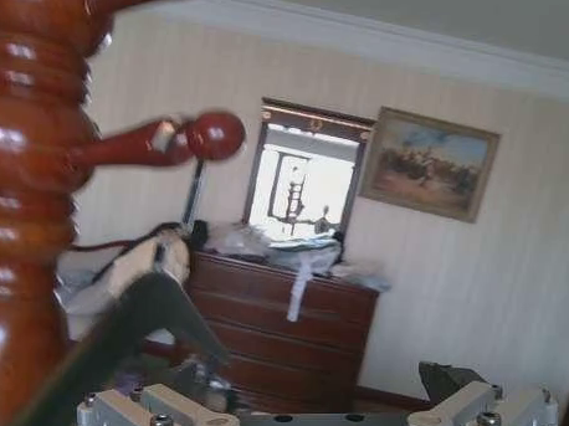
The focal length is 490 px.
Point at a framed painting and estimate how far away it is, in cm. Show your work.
Location: (427, 165)
Endpoints: (370, 151), (487, 179)
Size in the image = sqrt((487 - 370)^2 + (179 - 151)^2) = 120 px
Actual size ≈ 81.5 cm
Distance = focal length * actual size / size in the image = 490 * 81.5 / 120 = 332.8 cm
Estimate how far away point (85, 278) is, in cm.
308.1
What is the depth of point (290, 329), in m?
2.988
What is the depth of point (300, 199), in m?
3.318
